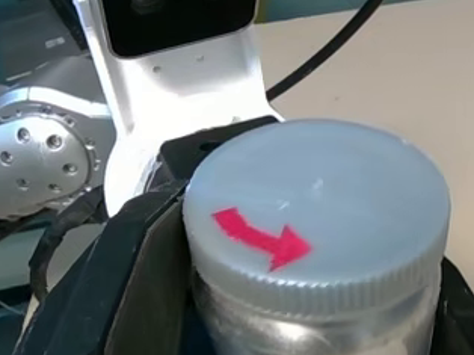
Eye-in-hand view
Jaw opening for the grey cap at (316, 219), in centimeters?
Approx. 5.1 centimeters.
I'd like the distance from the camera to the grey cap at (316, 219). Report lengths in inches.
Approx. 4.6 inches.
